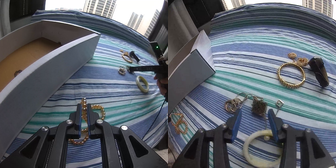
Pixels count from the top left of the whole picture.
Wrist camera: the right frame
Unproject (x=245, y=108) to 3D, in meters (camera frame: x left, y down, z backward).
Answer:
(0.013, 0.048, -0.152)

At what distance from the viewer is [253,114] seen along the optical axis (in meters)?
0.142

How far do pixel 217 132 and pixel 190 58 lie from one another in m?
0.183

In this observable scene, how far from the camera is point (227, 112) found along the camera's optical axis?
6.11 inches

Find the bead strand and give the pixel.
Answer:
[179, 122]

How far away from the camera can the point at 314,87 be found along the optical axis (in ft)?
0.448

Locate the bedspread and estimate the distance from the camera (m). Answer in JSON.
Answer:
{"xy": [255, 42], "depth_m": 0.259}

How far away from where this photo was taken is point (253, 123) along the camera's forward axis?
0.439 feet

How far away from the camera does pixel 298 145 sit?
92mm

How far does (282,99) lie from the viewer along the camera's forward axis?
0.144 m

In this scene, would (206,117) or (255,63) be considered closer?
(206,117)

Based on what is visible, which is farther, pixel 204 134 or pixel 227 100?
pixel 227 100

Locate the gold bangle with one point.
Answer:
(291, 75)

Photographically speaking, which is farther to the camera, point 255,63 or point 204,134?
point 255,63

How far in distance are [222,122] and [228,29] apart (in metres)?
0.537

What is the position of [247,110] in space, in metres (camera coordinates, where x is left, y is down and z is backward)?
(0.009, 0.051, -0.149)

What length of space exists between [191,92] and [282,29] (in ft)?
1.462

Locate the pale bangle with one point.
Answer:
[250,148]

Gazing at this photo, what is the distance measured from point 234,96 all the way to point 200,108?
4.36 inches

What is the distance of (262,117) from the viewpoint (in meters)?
0.136

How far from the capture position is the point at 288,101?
0.139 meters

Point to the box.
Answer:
[184, 77]
